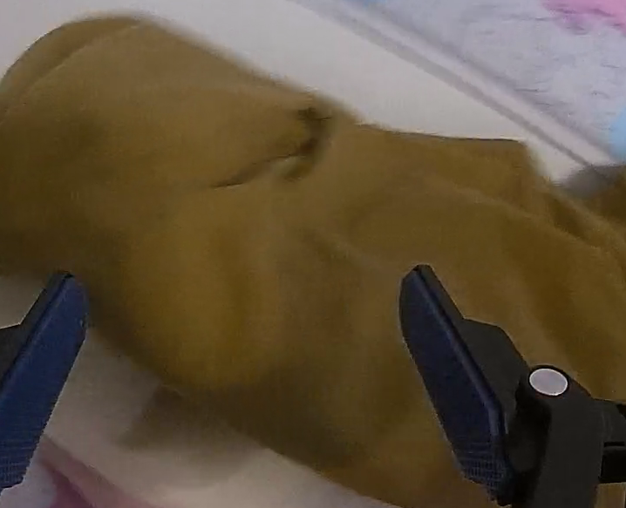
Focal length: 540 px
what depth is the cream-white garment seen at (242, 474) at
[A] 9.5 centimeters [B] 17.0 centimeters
B
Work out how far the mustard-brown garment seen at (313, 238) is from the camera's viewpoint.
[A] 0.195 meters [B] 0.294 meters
A
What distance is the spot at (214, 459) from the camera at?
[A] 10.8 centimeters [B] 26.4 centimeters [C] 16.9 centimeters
C
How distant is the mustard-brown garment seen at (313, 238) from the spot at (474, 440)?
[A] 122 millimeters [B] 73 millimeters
A
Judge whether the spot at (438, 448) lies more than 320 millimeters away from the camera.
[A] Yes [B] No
B
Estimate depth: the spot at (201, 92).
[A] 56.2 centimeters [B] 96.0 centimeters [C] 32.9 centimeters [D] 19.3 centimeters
D
